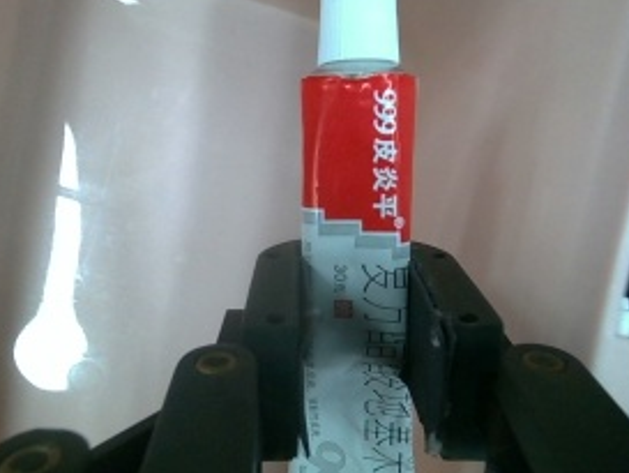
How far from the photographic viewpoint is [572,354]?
8.2 cm

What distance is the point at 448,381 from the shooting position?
0.248 ft

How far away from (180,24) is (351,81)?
120 millimetres

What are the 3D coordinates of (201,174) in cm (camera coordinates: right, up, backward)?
(-4.3, 2.3, -18.9)

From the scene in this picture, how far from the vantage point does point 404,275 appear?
94 millimetres

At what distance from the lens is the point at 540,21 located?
0.396ft

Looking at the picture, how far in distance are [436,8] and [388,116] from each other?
0.103 metres

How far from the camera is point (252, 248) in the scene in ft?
0.637

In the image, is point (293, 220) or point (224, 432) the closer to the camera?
point (224, 432)

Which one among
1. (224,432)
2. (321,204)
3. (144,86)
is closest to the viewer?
(224,432)

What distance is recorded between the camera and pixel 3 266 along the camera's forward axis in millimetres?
174

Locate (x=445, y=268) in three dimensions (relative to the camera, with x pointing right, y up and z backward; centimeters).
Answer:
(2.4, -0.6, -9.3)

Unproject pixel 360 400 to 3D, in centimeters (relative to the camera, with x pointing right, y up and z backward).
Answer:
(0.9, -3.2, -9.5)

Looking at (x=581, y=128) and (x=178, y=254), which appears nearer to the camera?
(x=581, y=128)

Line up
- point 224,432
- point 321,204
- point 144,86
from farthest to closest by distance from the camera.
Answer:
point 144,86 → point 321,204 → point 224,432

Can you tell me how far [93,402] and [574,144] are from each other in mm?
178

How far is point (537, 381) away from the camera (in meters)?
0.067

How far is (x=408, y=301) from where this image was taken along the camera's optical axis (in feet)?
0.314

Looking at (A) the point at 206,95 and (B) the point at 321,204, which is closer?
(B) the point at 321,204

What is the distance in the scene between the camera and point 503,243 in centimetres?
11.7

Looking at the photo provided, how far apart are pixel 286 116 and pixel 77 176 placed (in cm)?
8.1
